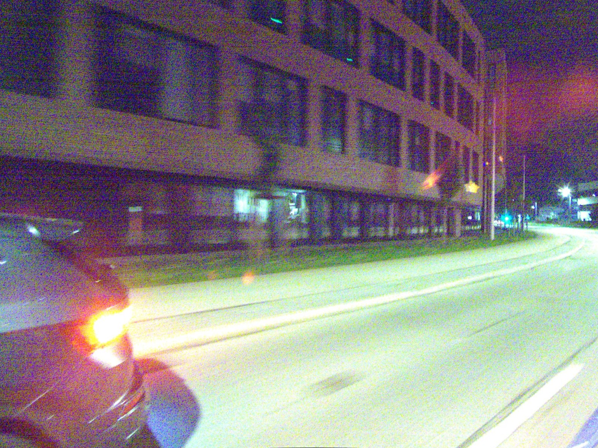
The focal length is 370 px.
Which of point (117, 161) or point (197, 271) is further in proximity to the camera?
point (117, 161)

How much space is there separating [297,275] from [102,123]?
7.10m

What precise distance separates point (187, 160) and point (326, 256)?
5544 mm

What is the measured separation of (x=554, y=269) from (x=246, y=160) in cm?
1089

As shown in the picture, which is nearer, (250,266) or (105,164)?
(250,266)

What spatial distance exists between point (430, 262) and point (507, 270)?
86.4 inches

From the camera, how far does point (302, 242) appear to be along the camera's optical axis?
59.8 ft

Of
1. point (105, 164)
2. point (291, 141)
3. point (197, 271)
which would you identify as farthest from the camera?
point (291, 141)

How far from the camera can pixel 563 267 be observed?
38.7 feet

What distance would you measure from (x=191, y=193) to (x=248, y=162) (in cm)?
258

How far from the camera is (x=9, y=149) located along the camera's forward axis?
10033mm

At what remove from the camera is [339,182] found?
55.9 ft

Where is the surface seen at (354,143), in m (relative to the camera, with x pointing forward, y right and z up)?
(17.73, 2.69, 3.74)

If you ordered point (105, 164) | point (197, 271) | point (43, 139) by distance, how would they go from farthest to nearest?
point (105, 164) > point (43, 139) > point (197, 271)

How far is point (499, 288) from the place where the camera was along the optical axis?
27.3 ft

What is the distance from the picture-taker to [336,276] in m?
9.06

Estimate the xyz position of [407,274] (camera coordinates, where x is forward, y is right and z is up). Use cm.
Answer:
(925, 275, -124)

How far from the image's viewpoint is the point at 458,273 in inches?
381

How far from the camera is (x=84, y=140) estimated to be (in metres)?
10.6

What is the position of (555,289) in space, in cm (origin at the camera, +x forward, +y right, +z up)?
(801, 572, -141)

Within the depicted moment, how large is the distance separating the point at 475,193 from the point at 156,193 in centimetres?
2471

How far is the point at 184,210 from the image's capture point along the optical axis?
14.3m

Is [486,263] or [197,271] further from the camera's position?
[486,263]
